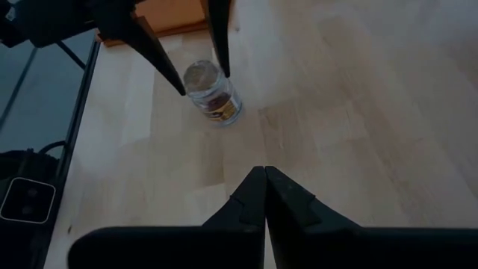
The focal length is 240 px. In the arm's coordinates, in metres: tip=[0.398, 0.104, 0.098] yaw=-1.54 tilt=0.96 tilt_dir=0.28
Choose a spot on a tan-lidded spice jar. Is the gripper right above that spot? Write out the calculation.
Tan-lidded spice jar: pixel (210, 89)
Spot straight below the gripper: (296, 221)
Offset right in the picture ≈ -0.057 m
Offset up in the picture ≈ 0.107 m
Picture right, in the arm's axes = (cos(yaw), sin(yaw)) = (cos(-1.54), sin(-1.54)) = (0.031, -1.000)
Picture up, in the arm's axes = (-sin(yaw), cos(yaw)) = (1.000, 0.031)
Move = offset right × picture right + offset up × picture up = -0.057 × (0.031, -1.000) + 0.107 × (1.000, 0.031) = (0.105, 0.060) m
Goal = tip + move = (0.398, 0.104) + (0.105, 0.060) = (0.503, 0.164) m
Length of the move = √(0.105² + 0.060²) = 0.121 m
Lined up (within 0.02 m)? 0.121 ≥ 0.02, so no
